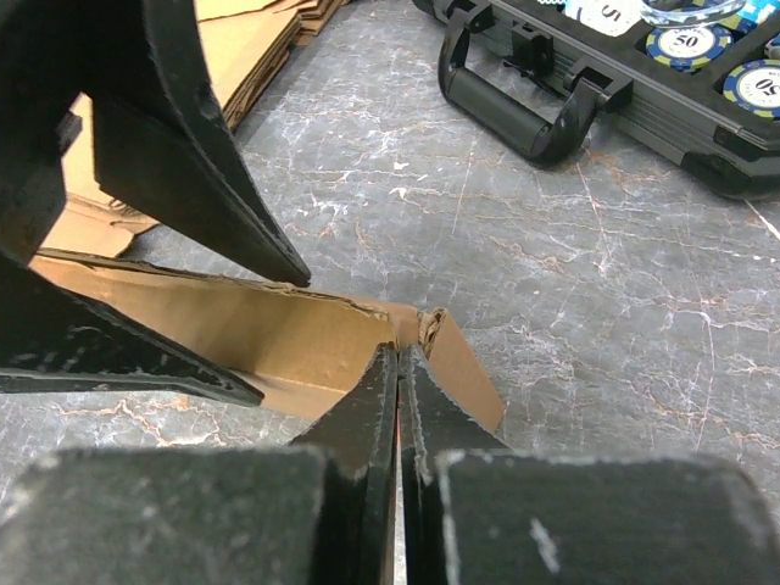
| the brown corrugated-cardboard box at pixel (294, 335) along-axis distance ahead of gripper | 14 mm |
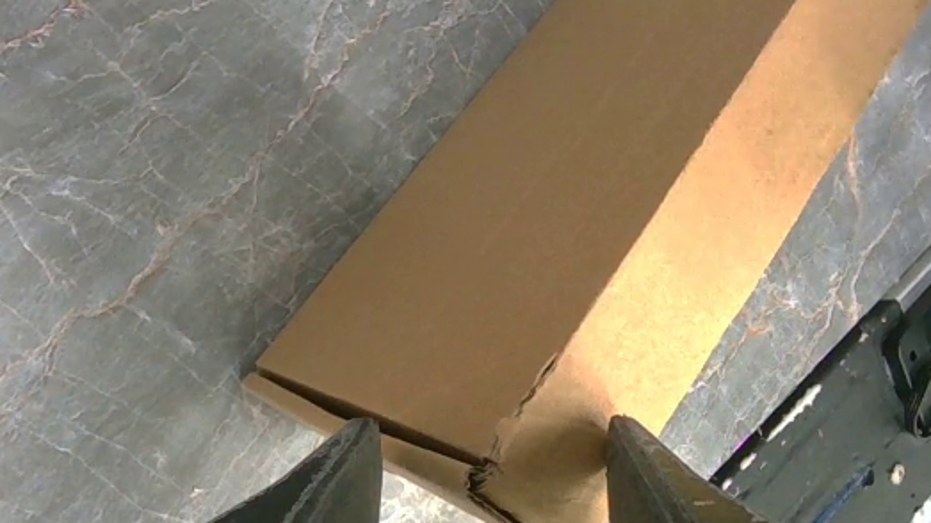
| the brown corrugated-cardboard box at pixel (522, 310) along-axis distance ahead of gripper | 26 mm |
